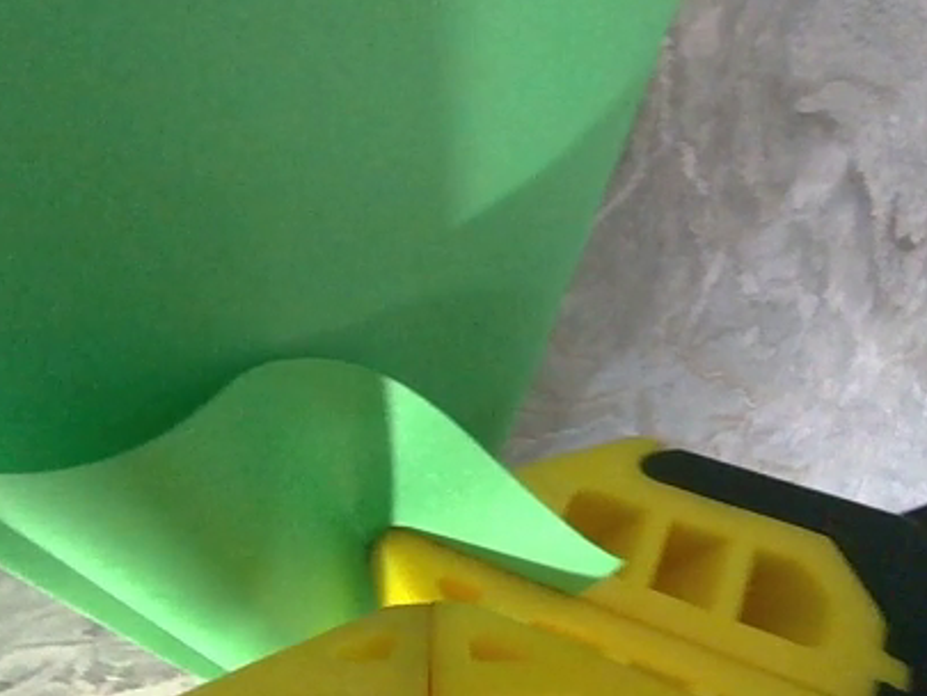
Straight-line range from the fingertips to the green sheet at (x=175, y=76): 6 centimetres.
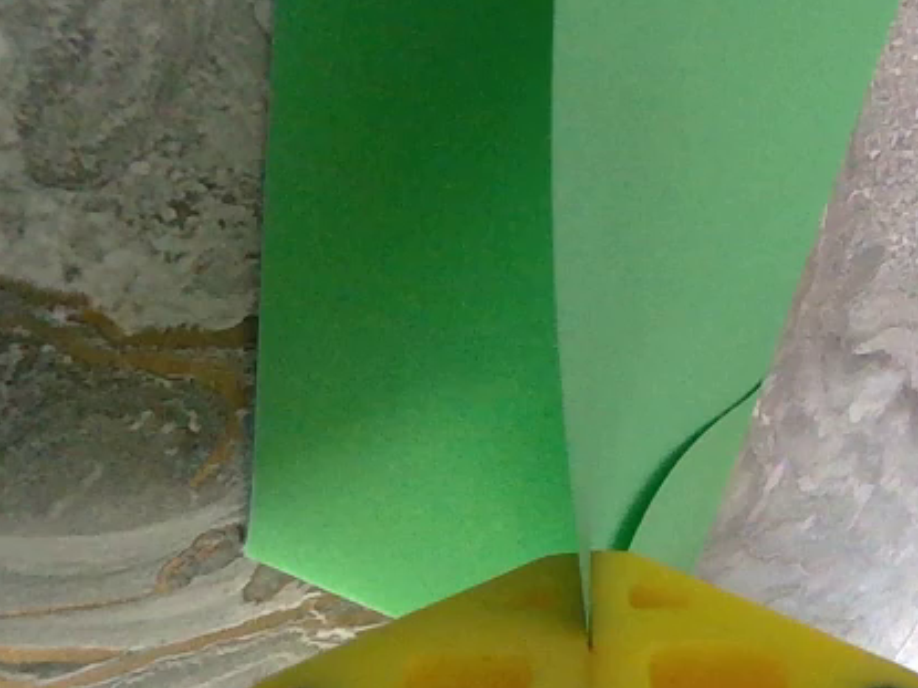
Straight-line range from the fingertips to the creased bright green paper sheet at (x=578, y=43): 6 centimetres.
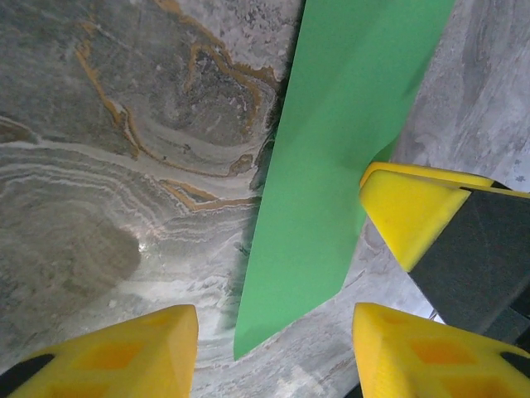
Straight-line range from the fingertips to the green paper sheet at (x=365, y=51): 10 centimetres.
